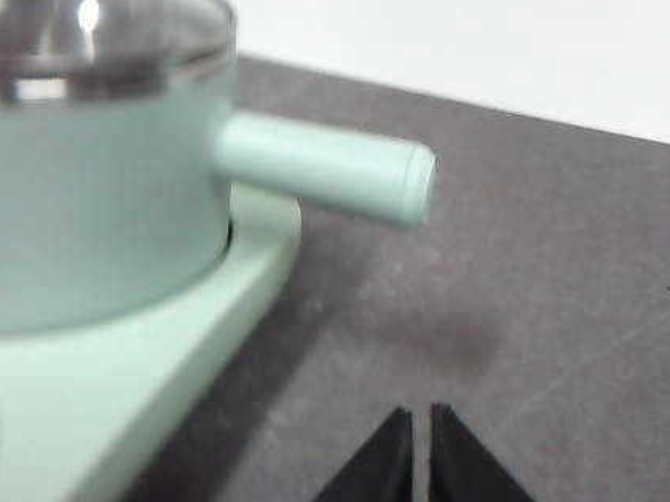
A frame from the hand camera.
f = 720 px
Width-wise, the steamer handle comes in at 3.0 cm.
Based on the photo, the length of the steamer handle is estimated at 8.1 cm.
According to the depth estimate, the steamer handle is 25.9 cm from the camera.
